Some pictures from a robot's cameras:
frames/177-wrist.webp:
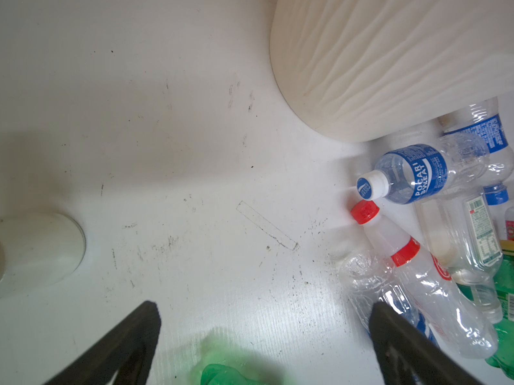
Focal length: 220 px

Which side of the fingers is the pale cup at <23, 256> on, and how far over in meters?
Roughly 0.168 m left for the pale cup at <23, 256>.

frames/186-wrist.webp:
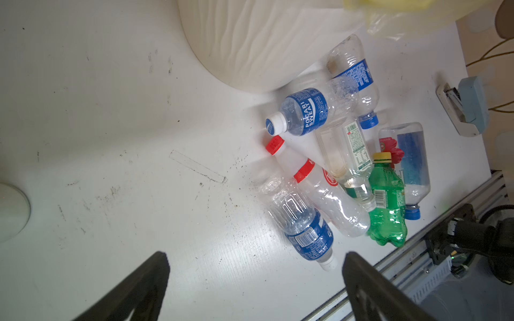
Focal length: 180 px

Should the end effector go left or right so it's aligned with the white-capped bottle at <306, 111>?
Should be right.

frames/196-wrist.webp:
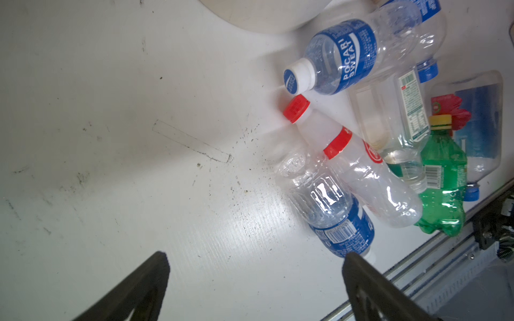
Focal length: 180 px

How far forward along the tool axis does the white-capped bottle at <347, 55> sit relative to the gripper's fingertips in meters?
I'd say 0.132 m.

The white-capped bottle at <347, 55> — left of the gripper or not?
No.

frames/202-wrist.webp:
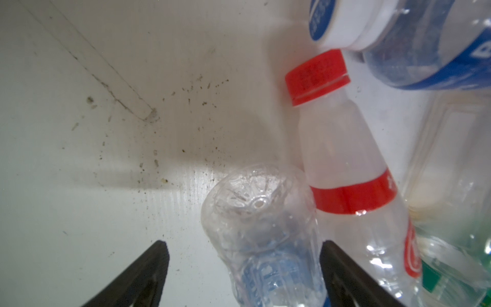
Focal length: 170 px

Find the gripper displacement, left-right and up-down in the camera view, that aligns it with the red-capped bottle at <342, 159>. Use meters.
Slide 0.049 m right and 0.046 m up.

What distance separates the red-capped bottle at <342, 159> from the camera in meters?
Roughly 0.087 m.

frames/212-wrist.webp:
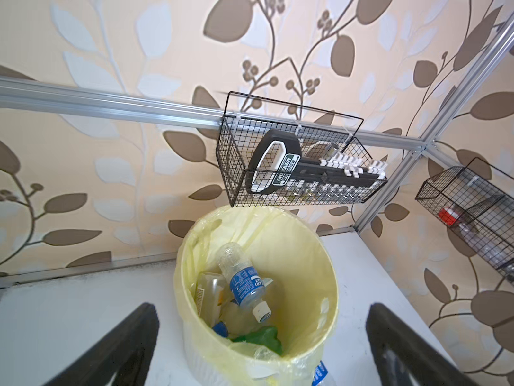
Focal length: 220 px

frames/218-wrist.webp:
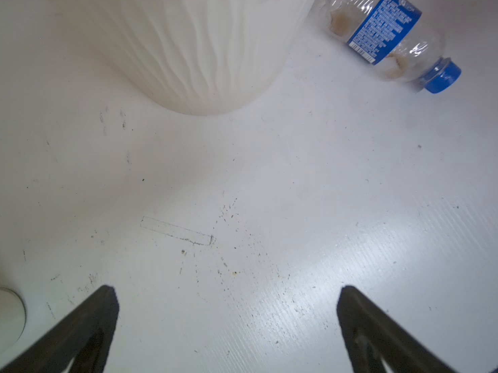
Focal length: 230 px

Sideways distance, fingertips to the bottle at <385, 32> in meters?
0.158 m right.

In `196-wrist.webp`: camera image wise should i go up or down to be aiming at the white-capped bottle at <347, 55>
Direction: up.

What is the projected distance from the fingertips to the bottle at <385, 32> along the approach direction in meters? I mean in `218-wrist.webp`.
The bottle at <385, 32>: 0.198 m.

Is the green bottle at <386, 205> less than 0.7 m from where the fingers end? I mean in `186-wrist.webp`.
Yes.

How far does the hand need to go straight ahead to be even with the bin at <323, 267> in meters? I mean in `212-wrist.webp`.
0.238 m from the fingertips.

